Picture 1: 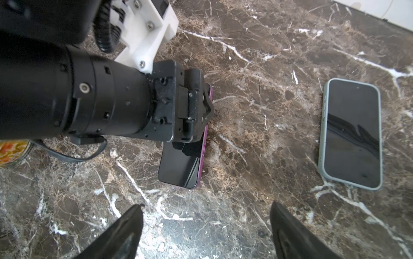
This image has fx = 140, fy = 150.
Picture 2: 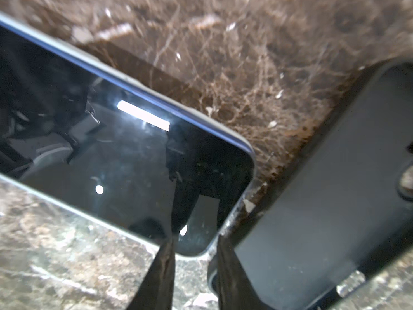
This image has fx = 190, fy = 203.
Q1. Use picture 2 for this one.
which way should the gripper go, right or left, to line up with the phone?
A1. left

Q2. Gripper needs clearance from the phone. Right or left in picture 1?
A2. left

